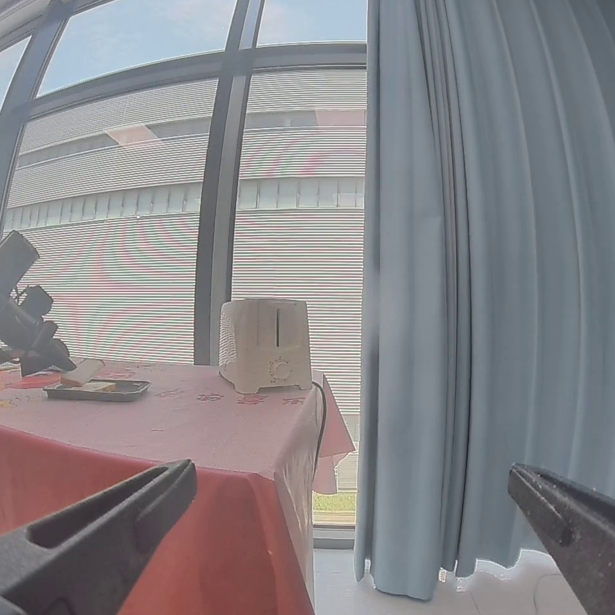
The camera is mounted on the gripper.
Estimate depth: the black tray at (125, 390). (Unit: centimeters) 46.6 centimeters
